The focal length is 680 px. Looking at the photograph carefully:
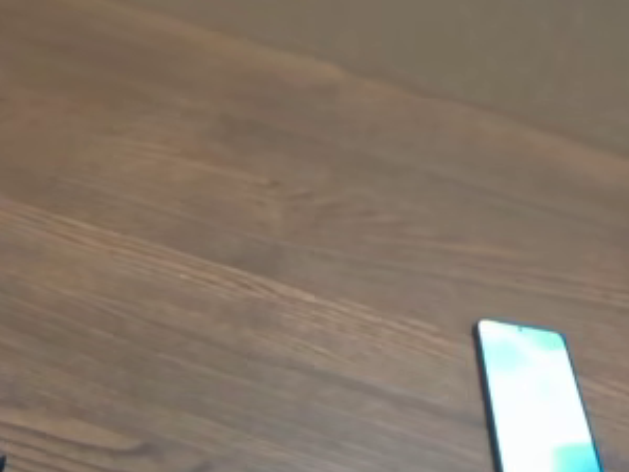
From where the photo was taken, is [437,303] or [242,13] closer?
[437,303]

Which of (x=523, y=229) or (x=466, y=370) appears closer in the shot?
(x=466, y=370)

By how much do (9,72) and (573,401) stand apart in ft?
1.927

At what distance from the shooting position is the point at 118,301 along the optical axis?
0.492m

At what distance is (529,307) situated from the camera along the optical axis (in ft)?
1.911

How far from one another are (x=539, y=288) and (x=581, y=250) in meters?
0.085

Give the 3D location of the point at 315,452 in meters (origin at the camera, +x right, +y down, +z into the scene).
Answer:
(0.001, 0.138, 0.441)

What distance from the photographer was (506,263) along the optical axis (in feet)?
2.026

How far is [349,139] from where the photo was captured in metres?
0.707

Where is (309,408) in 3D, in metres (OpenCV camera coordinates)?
(-0.003, 0.115, 0.463)

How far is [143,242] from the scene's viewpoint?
1.764 ft

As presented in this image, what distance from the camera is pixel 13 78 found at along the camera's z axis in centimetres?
65.4

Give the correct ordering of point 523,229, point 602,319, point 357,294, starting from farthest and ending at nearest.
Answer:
point 523,229 → point 602,319 → point 357,294

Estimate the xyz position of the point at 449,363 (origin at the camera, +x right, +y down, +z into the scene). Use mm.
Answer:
(102, 96, 518)

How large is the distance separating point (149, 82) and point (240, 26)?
168 millimetres

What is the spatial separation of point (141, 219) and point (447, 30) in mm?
428

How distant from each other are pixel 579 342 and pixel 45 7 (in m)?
0.664

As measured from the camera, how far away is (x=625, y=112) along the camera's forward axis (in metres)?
0.795

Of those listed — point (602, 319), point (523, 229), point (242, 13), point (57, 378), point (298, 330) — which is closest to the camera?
point (57, 378)

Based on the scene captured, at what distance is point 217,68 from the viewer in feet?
2.464

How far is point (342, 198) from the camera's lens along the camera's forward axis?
24.96 inches

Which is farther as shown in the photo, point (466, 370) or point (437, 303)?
point (437, 303)

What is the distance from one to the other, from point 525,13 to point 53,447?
0.637 meters
